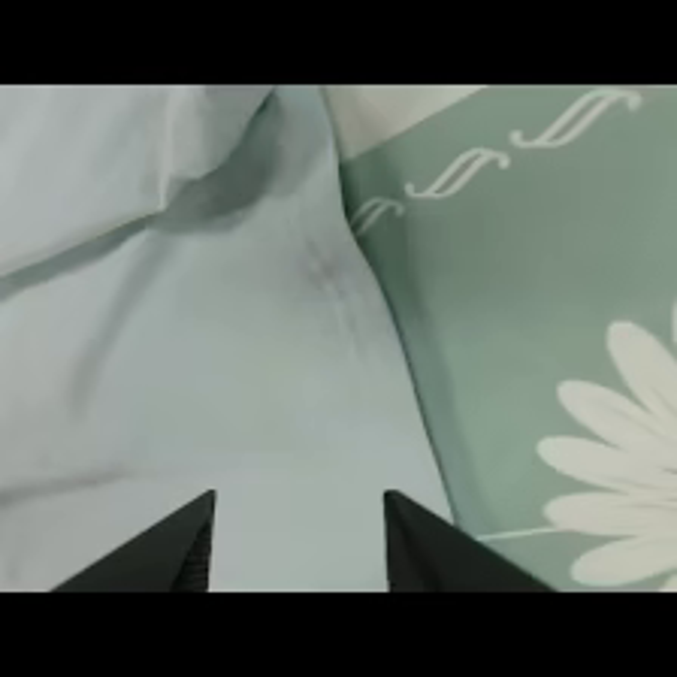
the depth at the surface at column 77, row 367? Report lengths in millimetres. No need to be exact.
=> The depth is 327 mm.
the surface at column 46, row 243 vs the surface at column 657, row 291, which is further away
=> The surface at column 46, row 243.
Between the surface at column 657, row 291 and the surface at column 636, row 333, how far is it? Report lengths in millimetres. No need to be exact.
=> It's about 12 mm.
What depth would a depth sensor at the camera report for the surface at column 340, row 572? Report lengths in millimetres. No need to be exact.
=> Looks like 272 mm.
Depth estimate for the surface at column 642, row 364, please. Report lengths in millimetres. No need to be exact.
=> About 189 mm from the camera.
Estimate the distance from the camera to the surface at column 297, row 294. Report lengths in millimetres. No need to be exact.
=> 247 mm from the camera.
Estimate the distance from the camera to the surface at column 636, row 333. Report lengths in millimetres. No need to be exact.
=> That's 187 mm.
